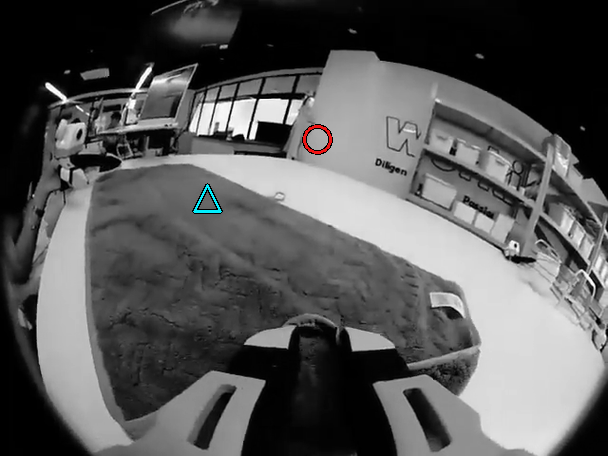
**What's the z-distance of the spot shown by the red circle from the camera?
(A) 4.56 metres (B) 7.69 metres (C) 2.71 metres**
C

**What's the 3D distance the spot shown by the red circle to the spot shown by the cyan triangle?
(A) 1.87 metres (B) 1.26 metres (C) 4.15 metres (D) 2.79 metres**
D

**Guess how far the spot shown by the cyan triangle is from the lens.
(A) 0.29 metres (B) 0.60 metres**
A

